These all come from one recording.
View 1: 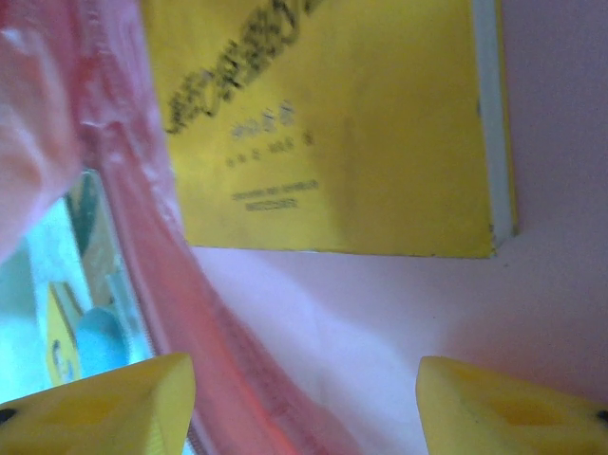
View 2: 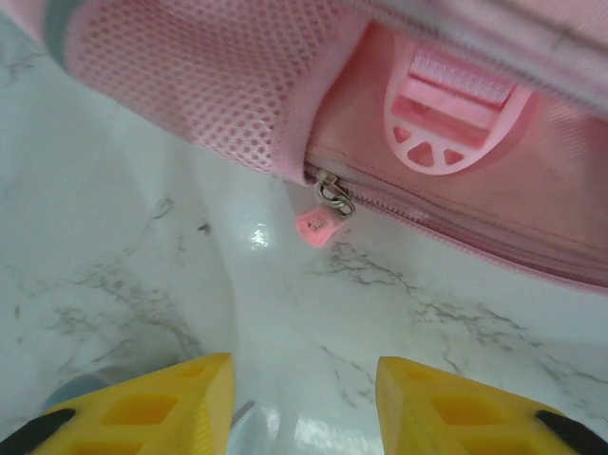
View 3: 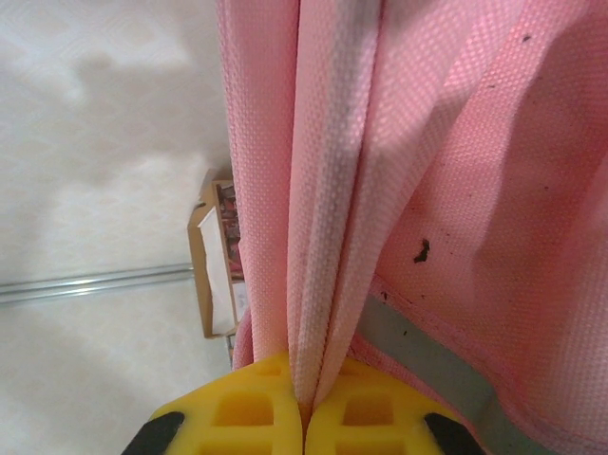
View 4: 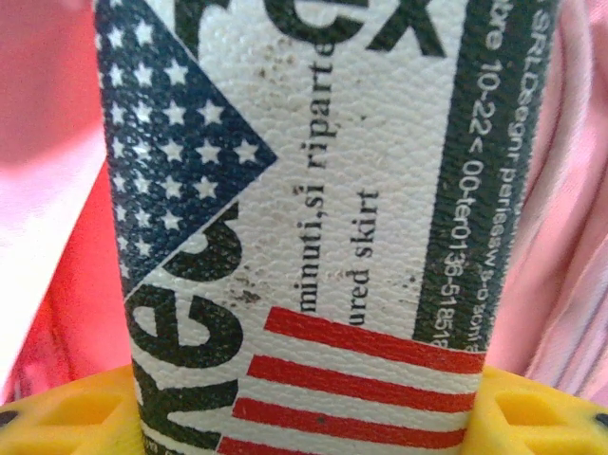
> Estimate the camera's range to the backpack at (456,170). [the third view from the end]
About 10.1 centimetres
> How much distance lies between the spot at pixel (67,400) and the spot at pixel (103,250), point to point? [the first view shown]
About 24.9 centimetres
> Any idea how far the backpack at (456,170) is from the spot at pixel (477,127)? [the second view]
About 1.2 centimetres
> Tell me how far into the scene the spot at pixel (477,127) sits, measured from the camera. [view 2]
About 9.5 centimetres
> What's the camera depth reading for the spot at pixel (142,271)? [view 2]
About 17.2 centimetres
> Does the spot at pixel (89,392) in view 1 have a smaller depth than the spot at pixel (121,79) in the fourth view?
No
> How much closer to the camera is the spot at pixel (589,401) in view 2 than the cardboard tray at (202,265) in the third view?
59.1 centimetres
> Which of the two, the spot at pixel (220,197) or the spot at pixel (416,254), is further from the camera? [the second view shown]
The spot at pixel (220,197)
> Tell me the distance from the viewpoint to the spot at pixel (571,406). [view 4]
About 6.6 centimetres
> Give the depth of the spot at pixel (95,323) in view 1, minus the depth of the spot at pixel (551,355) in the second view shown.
15.0 centimetres
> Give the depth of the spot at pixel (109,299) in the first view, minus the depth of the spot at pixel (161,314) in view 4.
23.5 centimetres
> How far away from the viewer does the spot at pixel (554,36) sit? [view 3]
About 7.3 centimetres
